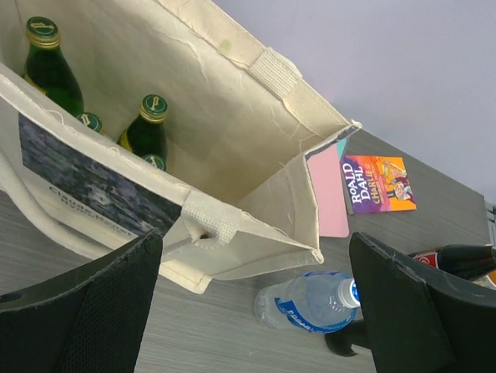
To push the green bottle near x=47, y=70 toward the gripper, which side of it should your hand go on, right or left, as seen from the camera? Left.
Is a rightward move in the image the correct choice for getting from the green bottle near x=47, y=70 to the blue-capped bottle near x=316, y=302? Yes.
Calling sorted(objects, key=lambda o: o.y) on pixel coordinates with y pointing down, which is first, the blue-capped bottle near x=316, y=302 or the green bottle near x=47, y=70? The green bottle.
